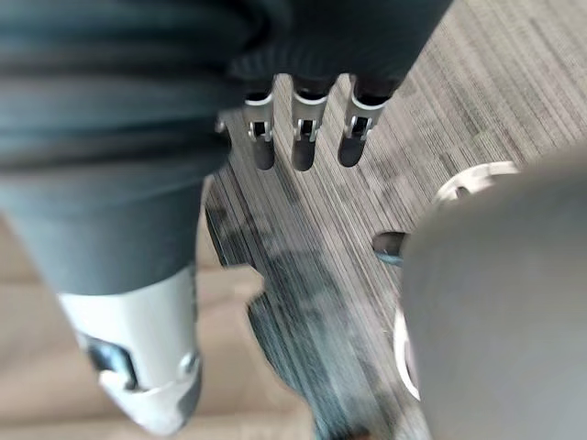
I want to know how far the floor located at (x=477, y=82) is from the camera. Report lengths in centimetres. 55.8
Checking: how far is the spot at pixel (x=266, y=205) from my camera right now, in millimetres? 678
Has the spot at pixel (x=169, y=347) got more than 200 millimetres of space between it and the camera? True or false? False
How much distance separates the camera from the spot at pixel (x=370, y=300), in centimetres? 59.0
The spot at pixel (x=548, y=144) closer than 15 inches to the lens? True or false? False
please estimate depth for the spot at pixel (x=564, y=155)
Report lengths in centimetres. 9.1
